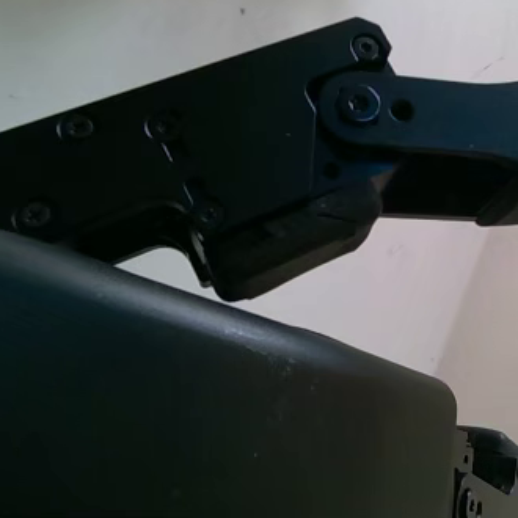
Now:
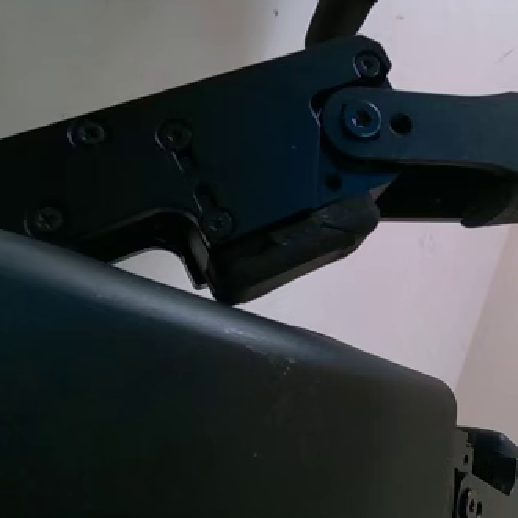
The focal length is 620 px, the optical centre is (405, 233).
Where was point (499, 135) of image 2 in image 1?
moved
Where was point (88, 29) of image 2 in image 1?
[38, 14]
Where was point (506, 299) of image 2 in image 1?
[478, 315]
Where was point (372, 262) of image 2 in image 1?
[338, 271]
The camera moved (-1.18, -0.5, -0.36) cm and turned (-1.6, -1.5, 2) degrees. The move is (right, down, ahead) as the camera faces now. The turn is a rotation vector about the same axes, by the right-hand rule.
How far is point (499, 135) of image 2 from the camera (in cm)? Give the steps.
In image 1: it moved, so can't triangulate
Depth by eye ≈ 9.5 cm
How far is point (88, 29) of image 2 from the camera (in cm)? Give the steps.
In image 1: (38, 14)
Lens distortion: too large to triangulate
Depth by eye ≈ 20.8 cm
